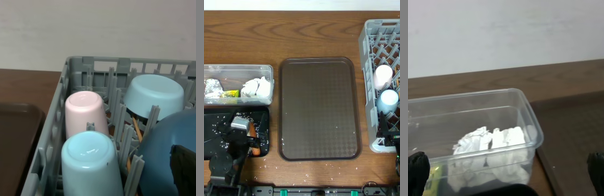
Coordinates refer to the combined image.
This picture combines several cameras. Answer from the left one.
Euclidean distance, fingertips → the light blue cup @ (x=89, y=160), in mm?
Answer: 81 mm
